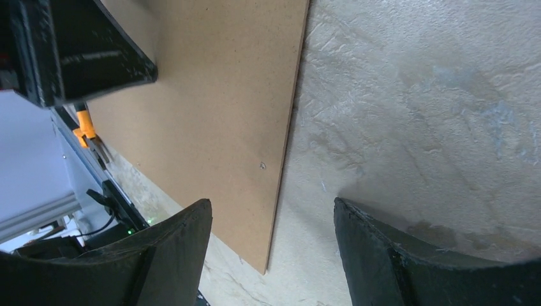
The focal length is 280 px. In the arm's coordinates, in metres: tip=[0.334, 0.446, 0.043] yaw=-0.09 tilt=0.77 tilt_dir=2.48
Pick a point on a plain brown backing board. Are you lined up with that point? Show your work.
Plain brown backing board: pixel (196, 127)
Spot straight below the gripper: (298, 187)
Error right in the image ≈ -0.091 m
Error up in the image ≈ 0.020 m
Image right, in the arm's axes = (cos(yaw), sin(yaw)) = (cos(-0.09), sin(-0.09)) = (0.996, -0.090)
Image up, in the arm's axes = (-sin(yaw), cos(yaw)) = (0.090, 0.996)
Move = error right × image right + error up × image up = -0.091 × (0.996, -0.090) + 0.020 × (0.090, 0.996) = (-0.089, 0.028) m
Goal = tip + move = (0.334, 0.446) + (-0.089, 0.028) = (0.245, 0.474) m
Distance to move = √((-0.089)² + 0.028²) = 0.093 m
Lined up (within 0.02 m)? 0.093 ≥ 0.02, so no
